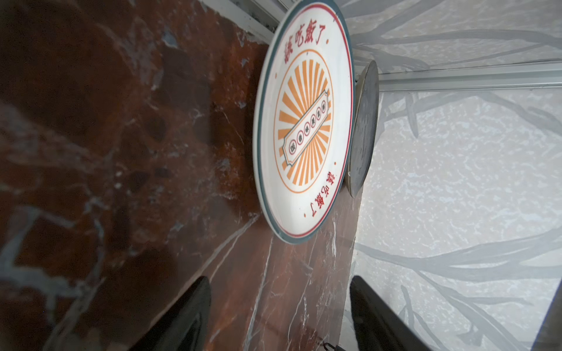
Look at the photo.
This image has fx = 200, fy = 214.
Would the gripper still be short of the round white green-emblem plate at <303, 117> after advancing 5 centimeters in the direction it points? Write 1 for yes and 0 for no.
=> 1
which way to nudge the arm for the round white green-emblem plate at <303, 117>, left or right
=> Right, no doubt.
